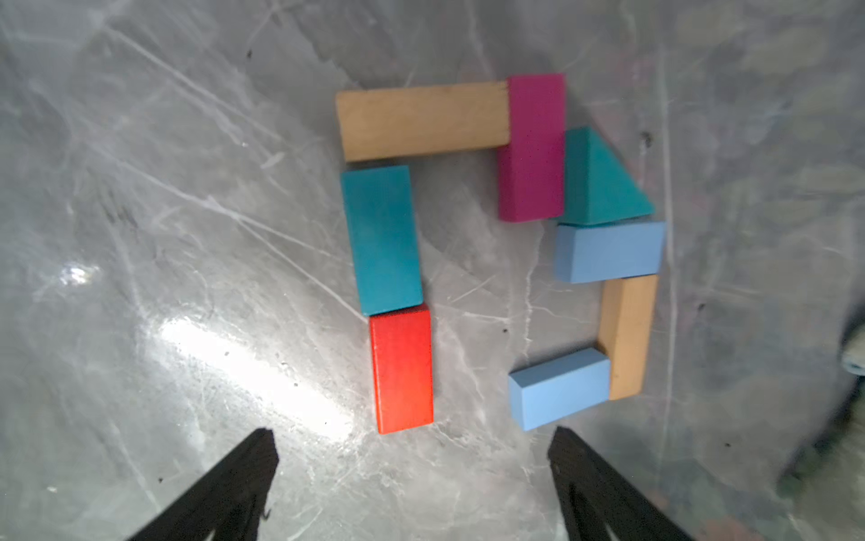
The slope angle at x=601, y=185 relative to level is 1 degree.
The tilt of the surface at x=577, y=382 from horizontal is 2 degrees.
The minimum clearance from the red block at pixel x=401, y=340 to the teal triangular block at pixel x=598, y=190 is 0.078 m.
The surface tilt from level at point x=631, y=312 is 3 degrees.
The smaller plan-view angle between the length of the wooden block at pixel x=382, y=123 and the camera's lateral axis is 7 degrees.
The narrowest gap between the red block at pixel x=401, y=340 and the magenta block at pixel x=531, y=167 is 0.056 m.
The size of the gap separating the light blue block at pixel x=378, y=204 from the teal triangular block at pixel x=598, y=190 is 0.073 m.
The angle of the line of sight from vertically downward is 21 degrees.
